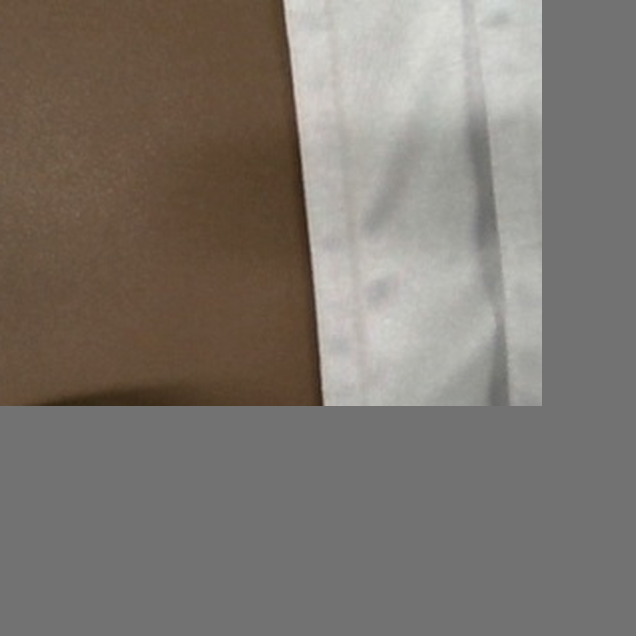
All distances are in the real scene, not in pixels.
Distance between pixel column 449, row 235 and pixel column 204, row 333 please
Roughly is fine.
62mm.
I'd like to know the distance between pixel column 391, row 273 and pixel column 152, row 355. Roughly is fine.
61mm.
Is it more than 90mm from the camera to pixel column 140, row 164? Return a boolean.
True
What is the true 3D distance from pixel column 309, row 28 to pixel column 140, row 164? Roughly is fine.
50mm.
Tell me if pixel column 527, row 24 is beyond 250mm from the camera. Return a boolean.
False
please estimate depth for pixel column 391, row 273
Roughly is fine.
183mm.
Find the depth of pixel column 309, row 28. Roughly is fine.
182mm.
